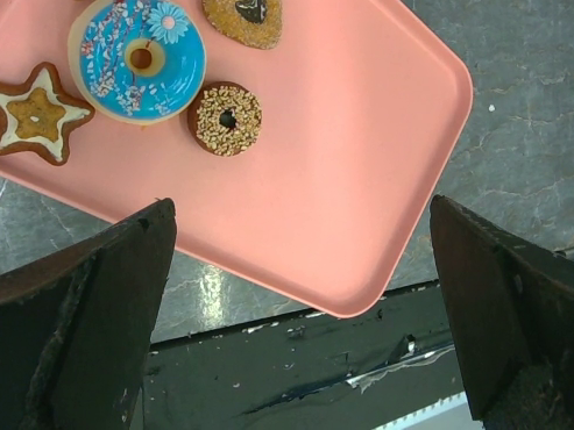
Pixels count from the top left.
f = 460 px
Q: Seen from the camera, is the motion right or left when the hand shifts sideways from where the star cookie @ (37,115) is to where the sesame donut @ (224,116) is?
A. right
B. left
A: A
Q: Of the left or right border of the picture, which does the blue iced donut @ (135,49) sit nearer to?
A. left
B. right
A: A
Q: Would pulling the blue iced donut @ (135,49) to the right bring it closer to the centre of the photo?
A. yes
B. no
A: A
Q: If the star cookie @ (37,115) and the sesame donut @ (224,116) traded places, would the sesame donut @ (224,116) then be on the right or left of the star cookie @ (37,115) in the photo?
A. left
B. right
A: A
